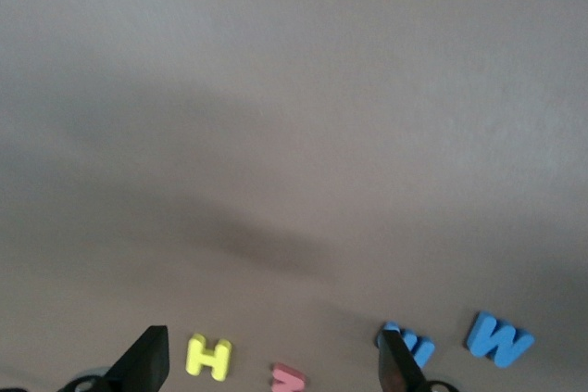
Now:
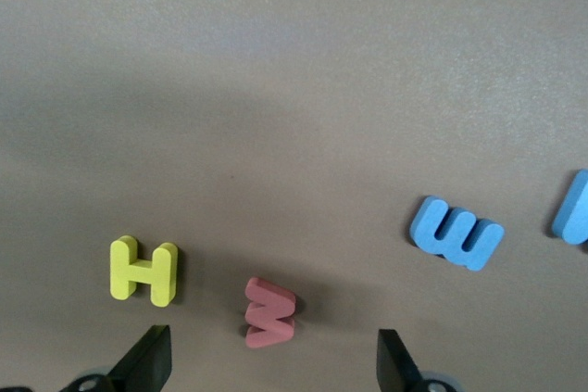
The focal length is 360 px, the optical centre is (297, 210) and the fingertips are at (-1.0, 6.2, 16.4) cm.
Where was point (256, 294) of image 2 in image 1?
[280, 375]
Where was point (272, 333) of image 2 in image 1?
out of view
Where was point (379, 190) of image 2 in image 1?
[355, 316]
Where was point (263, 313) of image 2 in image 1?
[283, 387]
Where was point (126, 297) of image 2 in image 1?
[197, 374]
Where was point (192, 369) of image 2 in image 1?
out of view
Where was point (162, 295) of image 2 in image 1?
[220, 373]
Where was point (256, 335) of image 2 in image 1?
out of view
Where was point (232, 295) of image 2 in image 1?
[264, 375]
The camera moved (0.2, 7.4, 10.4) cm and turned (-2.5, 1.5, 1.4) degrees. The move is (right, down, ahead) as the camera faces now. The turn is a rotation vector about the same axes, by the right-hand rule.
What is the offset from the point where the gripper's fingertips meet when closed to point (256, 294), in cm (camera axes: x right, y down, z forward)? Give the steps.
In image 1: (280, 375)
Lens distortion: small
With the camera's turn undone = (280, 375) rotated by (2.5, -1.5, -1.4) degrees = (275, 357)
Shift in y = 357 - 294 = 63 px
Pixels from centre = 357 - 210 = 147 px
Depth = (focal length × move down - pixels from centre × move ahead) / shift = (360 × 7.4 - 147 × 10.4) / 63 = (2664 - 1528.8) / 63 = 1135.2 / 63 = 18.0 cm
Right of the camera = (x - centre x) × depth / focal length = (256 - 297) × 18.0 / 360 = -2.0 cm
Down from the camera = (y - centre y) × depth / focal length = (294 - 210) × 18.0 / 360 = 4.2 cm
From the fingertips = (right, down, depth) - fingertips = (-2.0, 4.2, 18.0) - (-1.0, 6.2, 16.4) = (-1.0, -2.0, 1.6) cm
If I closed now, would that point be between the fingertips? no
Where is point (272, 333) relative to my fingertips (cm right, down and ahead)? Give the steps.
In image 1: out of view, so can't triangulate
Depth by eye ≈ 17.5 cm
Right of the camera = (x - centre x) × depth / focal length = (272 - 297) × 17.5 / 360 = -1.2 cm
Down from the camera = (y - centre y) × depth / focal length = (333 - 210) × 17.5 / 360 = 6.0 cm
From the fingertips = (right, down, depth) - fingertips = (-1.2, 6.0, 17.5) - (-1.0, 6.2, 16.4) = (-0.2, -0.2, 1.1) cm
If I closed now, would that point be between the fingertips? maybe
